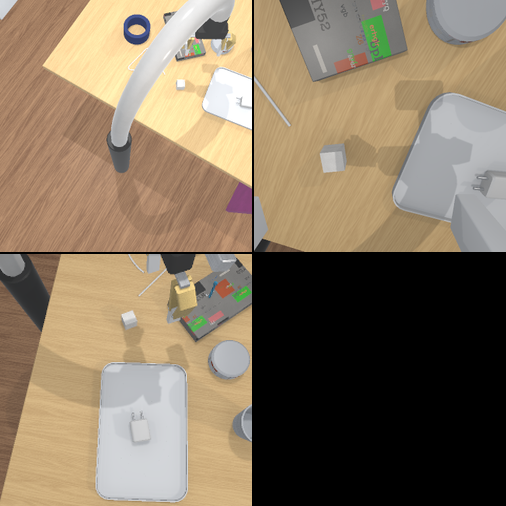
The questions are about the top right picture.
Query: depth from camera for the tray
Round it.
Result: 28 centimeters
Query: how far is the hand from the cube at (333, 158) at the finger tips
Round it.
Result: 16 centimeters
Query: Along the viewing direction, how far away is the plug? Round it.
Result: 28 centimeters
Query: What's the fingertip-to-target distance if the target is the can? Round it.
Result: 22 centimeters
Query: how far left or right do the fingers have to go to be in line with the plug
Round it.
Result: right by 19 centimeters
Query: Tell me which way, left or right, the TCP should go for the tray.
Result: right
